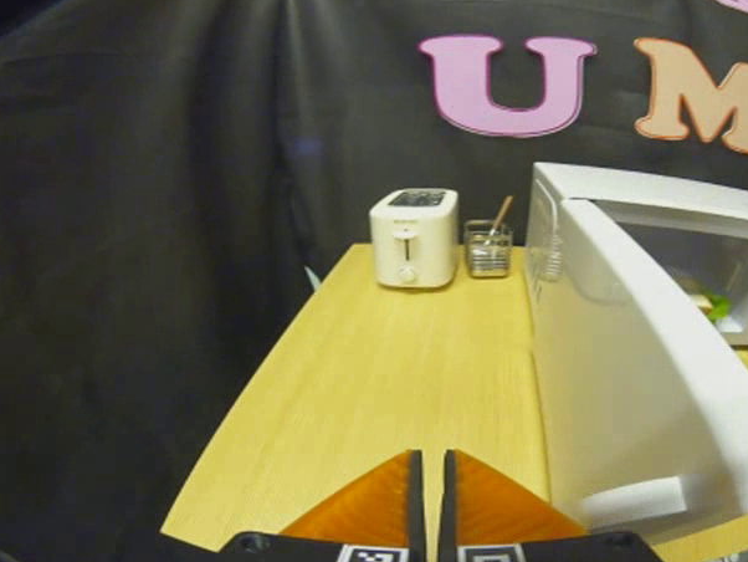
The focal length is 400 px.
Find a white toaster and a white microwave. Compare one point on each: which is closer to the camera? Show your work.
White toaster: at (414, 213), depth ≈ 54.8 cm
White microwave: at (746, 256), depth ≈ 40.2 cm
Depths: 40.2 < 54.8
Closer: white microwave
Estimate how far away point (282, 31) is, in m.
0.53
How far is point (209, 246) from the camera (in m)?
0.52
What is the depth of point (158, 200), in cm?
40.3
